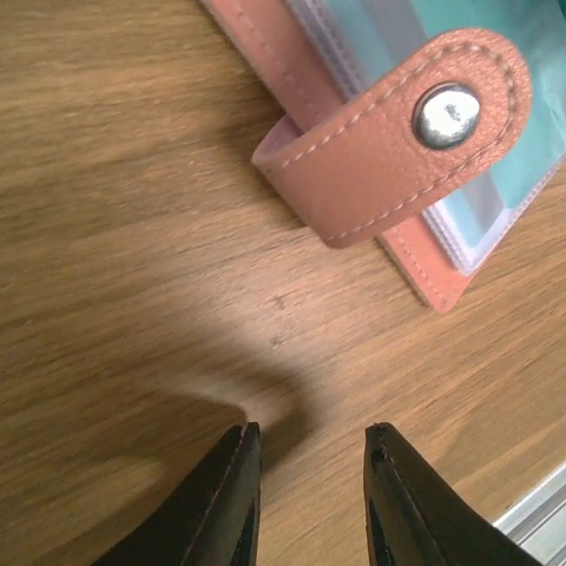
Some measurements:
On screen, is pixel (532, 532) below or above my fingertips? Below
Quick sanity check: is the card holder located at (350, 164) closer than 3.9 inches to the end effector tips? Yep
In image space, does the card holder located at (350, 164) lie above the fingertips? Yep
